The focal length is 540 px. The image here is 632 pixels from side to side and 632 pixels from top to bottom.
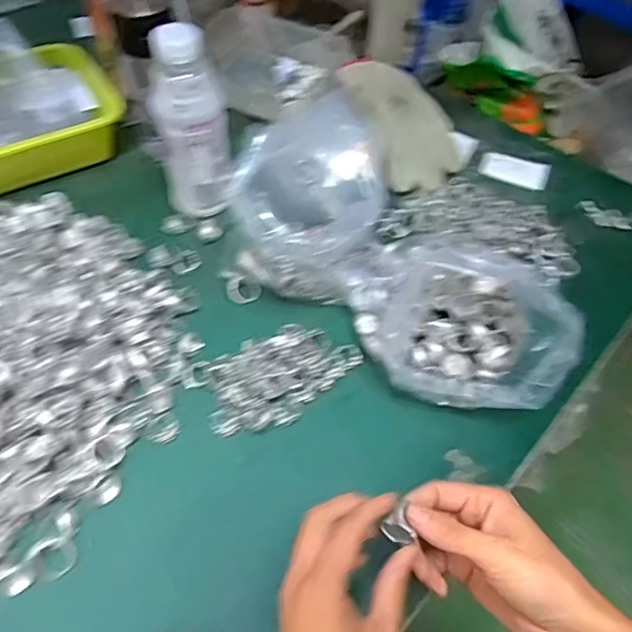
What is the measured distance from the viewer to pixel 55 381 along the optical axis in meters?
0.436

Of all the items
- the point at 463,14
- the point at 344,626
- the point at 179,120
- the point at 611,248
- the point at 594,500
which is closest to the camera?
the point at 344,626

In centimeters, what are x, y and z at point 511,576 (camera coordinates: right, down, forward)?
(10.6, 14.2, 29.6)

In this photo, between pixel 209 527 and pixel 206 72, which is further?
pixel 206 72

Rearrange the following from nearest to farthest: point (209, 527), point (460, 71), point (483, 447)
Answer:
point (209, 527) < point (483, 447) < point (460, 71)

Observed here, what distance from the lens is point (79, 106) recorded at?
2.137ft

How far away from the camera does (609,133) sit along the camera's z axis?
1584mm

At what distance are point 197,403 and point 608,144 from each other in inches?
63.88

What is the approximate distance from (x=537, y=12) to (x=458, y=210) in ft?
4.014

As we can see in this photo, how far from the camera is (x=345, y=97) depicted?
68.1 cm

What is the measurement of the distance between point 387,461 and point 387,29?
0.553 metres

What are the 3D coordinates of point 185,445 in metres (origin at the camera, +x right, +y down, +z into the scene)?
(-0.108, 0.108, 0.450)

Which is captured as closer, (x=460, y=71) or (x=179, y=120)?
(x=179, y=120)

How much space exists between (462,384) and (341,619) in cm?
24.8

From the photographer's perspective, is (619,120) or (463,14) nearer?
(619,120)

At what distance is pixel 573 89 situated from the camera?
1564 mm

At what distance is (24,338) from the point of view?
446 mm

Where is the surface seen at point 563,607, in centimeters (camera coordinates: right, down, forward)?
(13.2, 15.6, 29.0)

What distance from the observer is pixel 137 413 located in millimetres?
463

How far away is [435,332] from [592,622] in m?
0.238

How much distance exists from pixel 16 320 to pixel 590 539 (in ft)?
4.023

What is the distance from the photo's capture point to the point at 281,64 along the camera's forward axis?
29.69 inches

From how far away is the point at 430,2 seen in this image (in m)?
2.035
